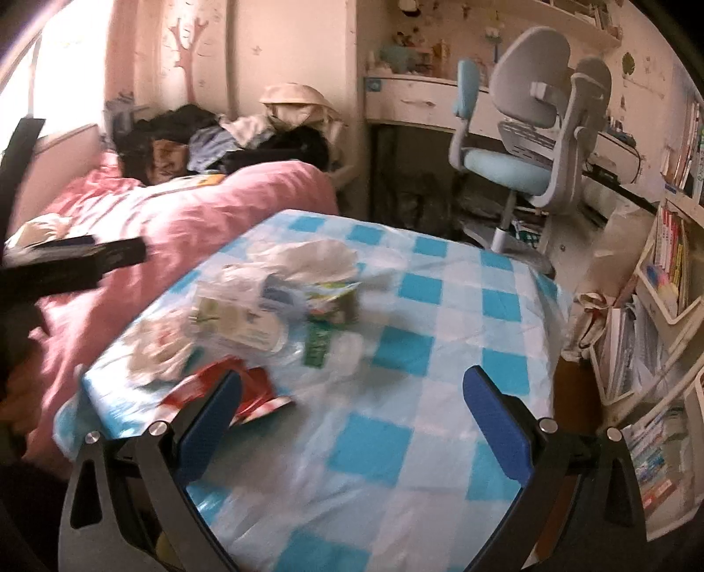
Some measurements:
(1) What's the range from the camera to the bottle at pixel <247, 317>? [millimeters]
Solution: 223
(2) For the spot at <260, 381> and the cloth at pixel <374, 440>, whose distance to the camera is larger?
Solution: spot at <260, 381>
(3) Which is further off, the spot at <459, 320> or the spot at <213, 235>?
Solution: spot at <213, 235>
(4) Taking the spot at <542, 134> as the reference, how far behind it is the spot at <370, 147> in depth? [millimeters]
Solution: 580
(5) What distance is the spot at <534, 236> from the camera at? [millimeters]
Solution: 1078
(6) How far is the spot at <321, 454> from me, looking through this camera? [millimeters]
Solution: 188
